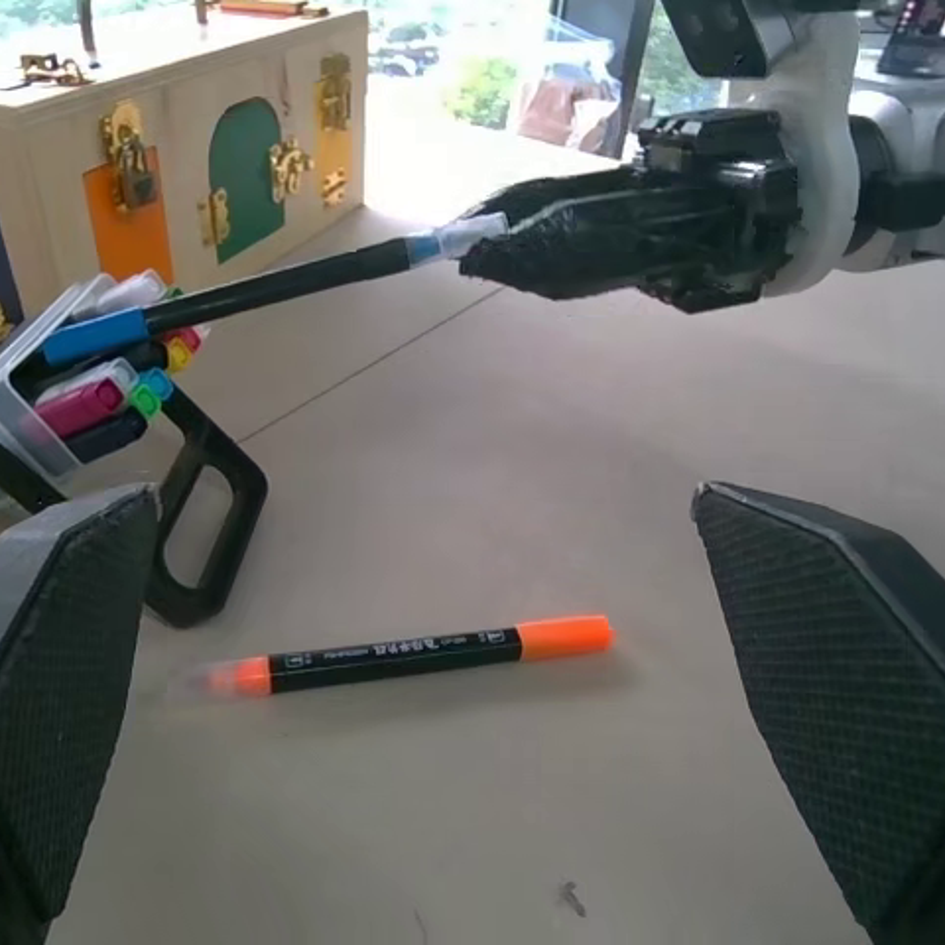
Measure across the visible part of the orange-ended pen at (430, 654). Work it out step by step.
Physical size ~ 13.1 cm
Edge pixels: (198, 683), (610, 632)
Apparent size = sqrt((610 - 198)**2 + (683 - 632)**2) = 415 px
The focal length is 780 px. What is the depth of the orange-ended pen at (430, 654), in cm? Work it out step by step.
Depth = focal length * physical size / apparent size = 780 * 13.1 / 415 = 24.6 cm
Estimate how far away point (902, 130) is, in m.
0.235
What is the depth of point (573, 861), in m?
0.197
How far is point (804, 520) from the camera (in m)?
0.080
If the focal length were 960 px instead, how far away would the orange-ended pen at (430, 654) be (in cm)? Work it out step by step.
Depth = focal length * physical size / apparent size = 960 * 13.1 / 415 = 30.3 cm
